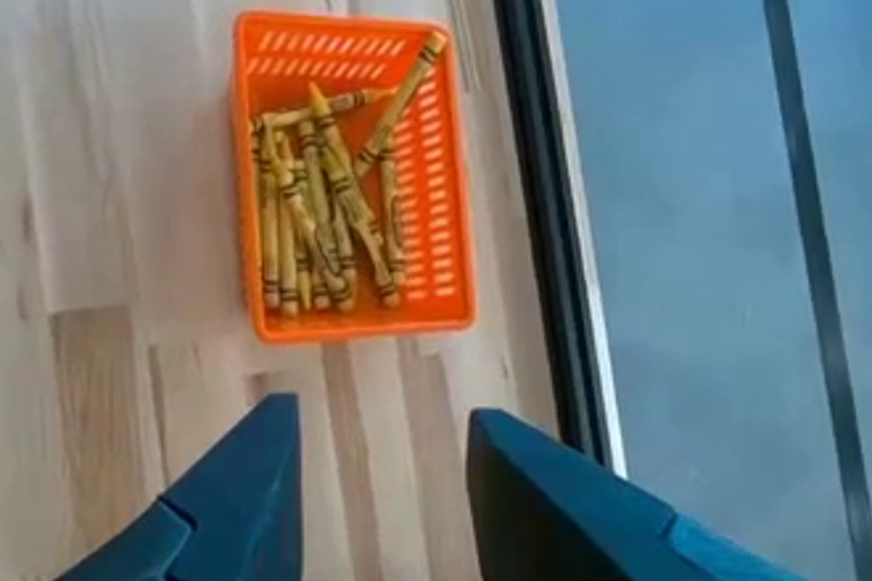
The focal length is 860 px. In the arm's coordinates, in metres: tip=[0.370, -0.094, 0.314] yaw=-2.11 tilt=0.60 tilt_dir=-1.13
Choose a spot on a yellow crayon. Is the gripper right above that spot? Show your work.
Yellow crayon: at (429, 54)
Spot straight below the gripper: (105, 412)
Offset right in the image ~ 0.145 m
Offset up in the image ~ 0.176 m
Image right, in the arm's axes = (cos(yaw), sin(yaw)) = (cos(-2.11), sin(-2.11)) = (-0.513, -0.858)
Image up, in the arm's axes = (-sin(yaw), cos(yaw)) = (0.858, -0.513)
Move = offset right * image right + offset up * image up = 0.145 * (-0.513, -0.858) + 0.176 * (0.858, -0.513) = (0.077, -0.215) m
Goal = tip + move = (0.370, -0.094) + (0.077, -0.215) = (0.447, -0.309) m
Length of the move = sqrt(0.077**2 + (-0.215)**2) = 0.228 m
Lined up (within 0.02 m)? 0.228 >= 0.02, so no
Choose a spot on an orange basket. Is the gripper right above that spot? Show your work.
Orange basket: at (347, 54)
Spot straight below the gripper: (105, 412)
Offset right in the image ~ 0.107 m
Offset up in the image ~ 0.177 m
Image right, in the arm's axes = (cos(yaw), sin(yaw)) = (cos(-2.11), sin(-2.11)) = (-0.513, -0.858)
Image up, in the arm's axes = (-sin(yaw), cos(yaw)) = (0.858, -0.513)
Move = offset right * image right + offset up * image up = 0.107 * (-0.513, -0.858) + 0.177 * (0.858, -0.513) = (0.097, -0.183) m
Goal = tip + move = (0.370, -0.094) + (0.097, -0.183) = (0.467, -0.277) m
Length of the move = sqrt(0.097**2 + (-0.183)**2) = 0.207 m
Lined up (within 0.02 m)? 0.207 >= 0.02, so no
